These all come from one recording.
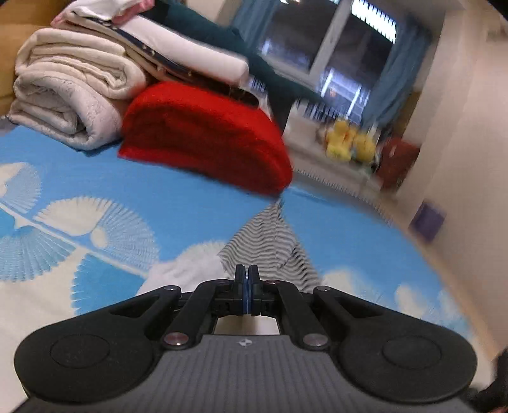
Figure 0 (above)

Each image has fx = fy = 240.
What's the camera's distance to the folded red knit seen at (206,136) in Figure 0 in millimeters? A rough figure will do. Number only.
651
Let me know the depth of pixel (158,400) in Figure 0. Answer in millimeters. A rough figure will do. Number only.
36
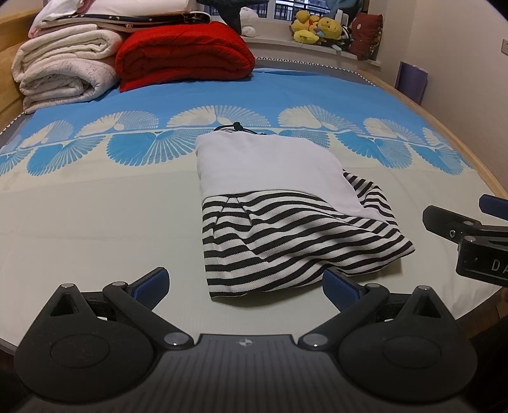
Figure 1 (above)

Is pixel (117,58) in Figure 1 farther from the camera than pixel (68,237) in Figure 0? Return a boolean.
true
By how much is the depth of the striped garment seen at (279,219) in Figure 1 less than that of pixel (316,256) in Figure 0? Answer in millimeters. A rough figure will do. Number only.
335
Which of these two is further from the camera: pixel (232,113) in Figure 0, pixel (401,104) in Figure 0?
pixel (401,104) in Figure 0
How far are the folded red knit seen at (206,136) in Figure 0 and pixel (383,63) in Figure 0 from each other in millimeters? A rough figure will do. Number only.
2144
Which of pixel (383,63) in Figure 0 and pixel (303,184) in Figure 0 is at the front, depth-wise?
pixel (303,184) in Figure 0
